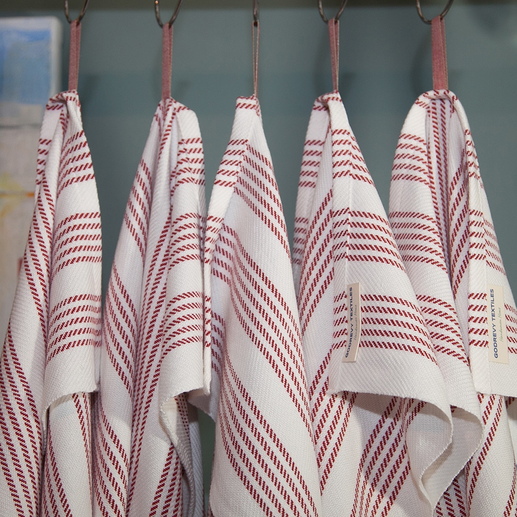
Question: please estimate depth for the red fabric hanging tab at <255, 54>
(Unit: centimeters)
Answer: 62.8 centimeters.

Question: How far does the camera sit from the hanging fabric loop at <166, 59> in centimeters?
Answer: 55.3 centimeters.

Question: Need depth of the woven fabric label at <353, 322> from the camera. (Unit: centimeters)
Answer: 48.2 centimeters.

